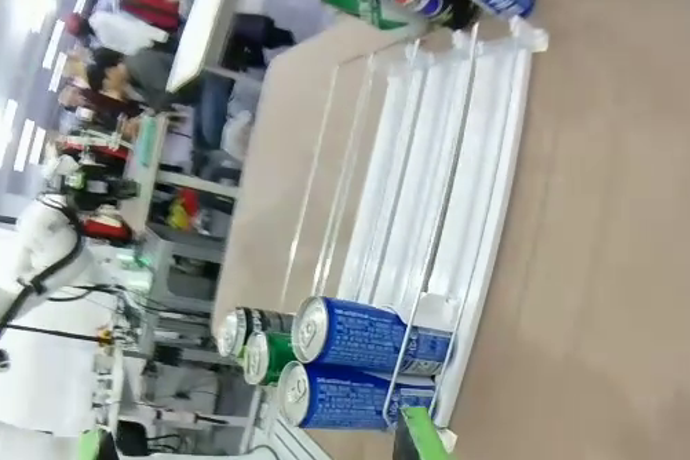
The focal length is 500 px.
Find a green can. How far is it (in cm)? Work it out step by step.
Pixel: (269, 354)
Opposite edges: (269, 332), (269, 384)
Size in pixels = 384 - 332 = 52 px
Physical size ≈ 4.6 cm
Depth = focal length × physical size / size in pixels = 500 × 4.6 / 52 = 44.2 cm
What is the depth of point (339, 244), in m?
0.622
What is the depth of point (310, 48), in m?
0.793
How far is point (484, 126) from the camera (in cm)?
40.9
